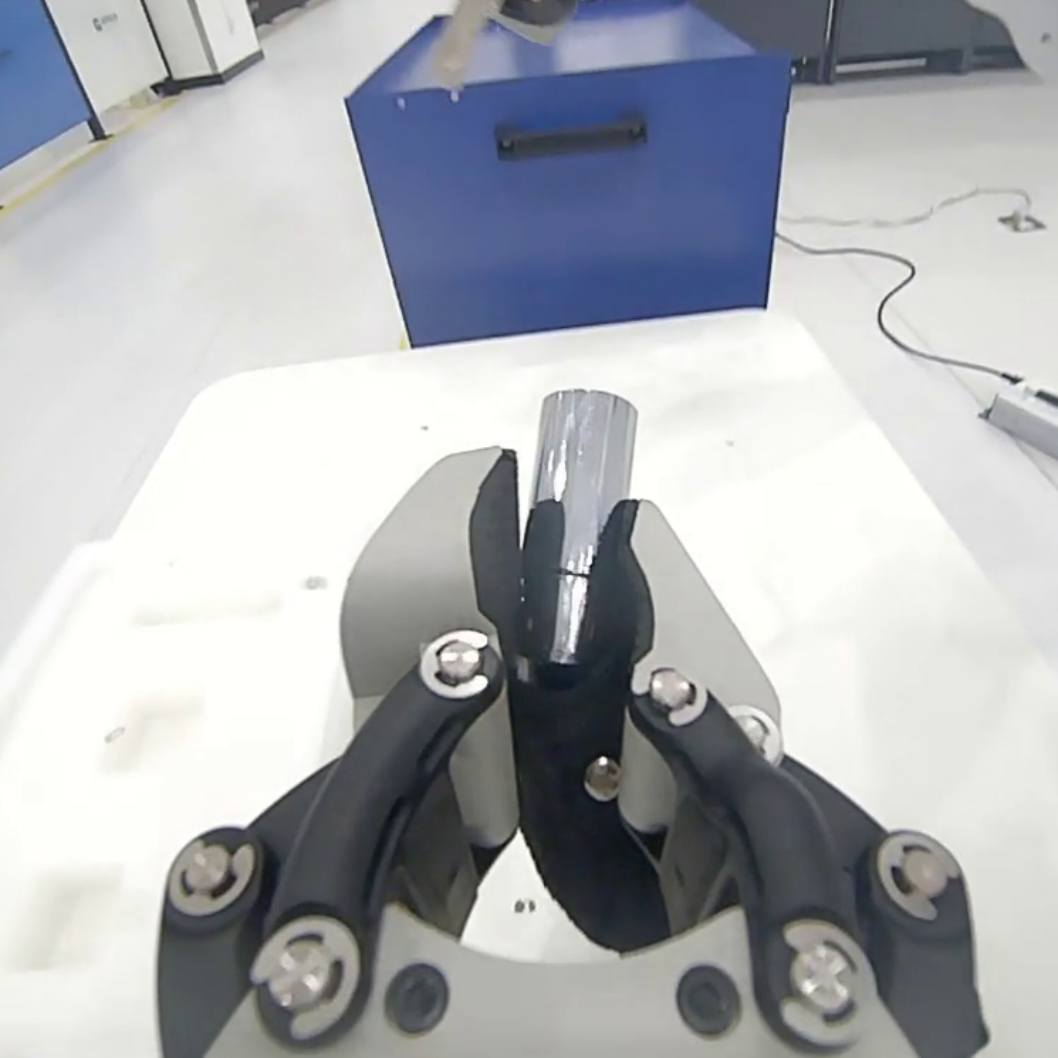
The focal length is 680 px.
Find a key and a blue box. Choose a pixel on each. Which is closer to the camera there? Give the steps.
Key: at (456, 43), depth ≈ 14.5 cm
Blue box: at (570, 172), depth ≈ 64.6 cm
Compare the depths: 14.5 < 64.6
Closer to the camera: key
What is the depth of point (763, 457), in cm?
51.6
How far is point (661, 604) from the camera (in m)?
0.104
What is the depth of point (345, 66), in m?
5.198
